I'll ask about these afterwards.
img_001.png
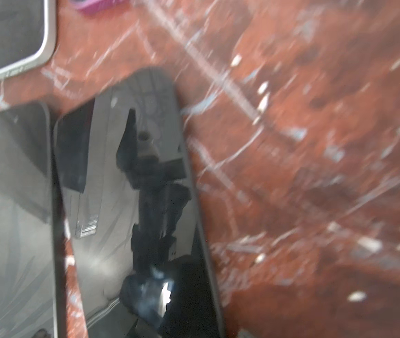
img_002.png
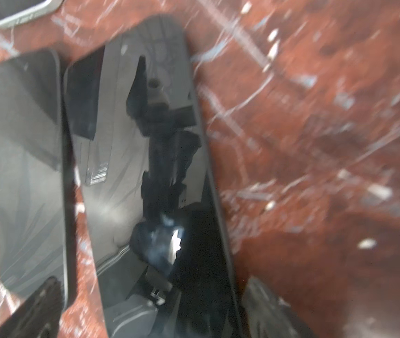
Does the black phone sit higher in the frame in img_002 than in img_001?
Yes.

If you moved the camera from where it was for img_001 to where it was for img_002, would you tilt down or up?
Down.

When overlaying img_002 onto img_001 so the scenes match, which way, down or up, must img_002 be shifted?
Down.

